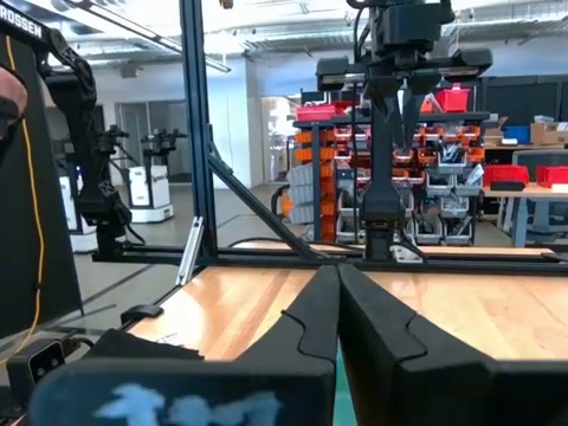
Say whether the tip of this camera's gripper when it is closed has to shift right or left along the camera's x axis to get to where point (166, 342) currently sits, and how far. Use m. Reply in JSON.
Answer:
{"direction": "left", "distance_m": 0.172}

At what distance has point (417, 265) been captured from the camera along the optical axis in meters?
0.73

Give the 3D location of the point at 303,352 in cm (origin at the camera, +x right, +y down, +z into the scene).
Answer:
(0.3, 2.1, 5.9)

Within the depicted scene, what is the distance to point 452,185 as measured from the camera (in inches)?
82.49

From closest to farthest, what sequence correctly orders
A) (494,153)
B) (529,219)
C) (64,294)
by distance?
(64,294), (529,219), (494,153)

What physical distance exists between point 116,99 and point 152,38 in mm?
930

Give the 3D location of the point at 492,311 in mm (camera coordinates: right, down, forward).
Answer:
(311, 147, 555)

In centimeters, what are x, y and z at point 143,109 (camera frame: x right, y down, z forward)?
(-178.9, -132.6, 497.1)

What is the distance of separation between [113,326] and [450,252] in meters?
2.25

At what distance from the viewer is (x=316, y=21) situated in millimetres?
4604

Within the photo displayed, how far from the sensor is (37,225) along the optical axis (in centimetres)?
242.0

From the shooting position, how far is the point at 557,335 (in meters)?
0.48

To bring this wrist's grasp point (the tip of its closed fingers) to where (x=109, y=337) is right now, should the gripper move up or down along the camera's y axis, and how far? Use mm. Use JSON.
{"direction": "down", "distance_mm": 131}

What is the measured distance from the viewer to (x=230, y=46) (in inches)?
187.13

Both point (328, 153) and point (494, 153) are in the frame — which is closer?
point (328, 153)

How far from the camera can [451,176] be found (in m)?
2.12

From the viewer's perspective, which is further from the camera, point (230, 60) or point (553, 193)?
point (230, 60)

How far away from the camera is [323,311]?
0.242 ft

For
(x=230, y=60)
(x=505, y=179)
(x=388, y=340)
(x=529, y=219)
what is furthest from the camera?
(x=230, y=60)

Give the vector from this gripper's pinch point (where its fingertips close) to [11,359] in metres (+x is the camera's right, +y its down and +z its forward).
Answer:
(-0.298, 0.133, 0.297)

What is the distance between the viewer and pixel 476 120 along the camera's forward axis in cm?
206.0

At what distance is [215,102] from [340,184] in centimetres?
278.4

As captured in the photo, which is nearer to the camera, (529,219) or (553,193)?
(553,193)

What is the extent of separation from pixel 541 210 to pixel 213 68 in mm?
3914

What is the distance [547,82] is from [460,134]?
2566 millimetres

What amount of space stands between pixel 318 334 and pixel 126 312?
0.61 metres

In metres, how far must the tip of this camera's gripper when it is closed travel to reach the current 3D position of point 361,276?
0.01
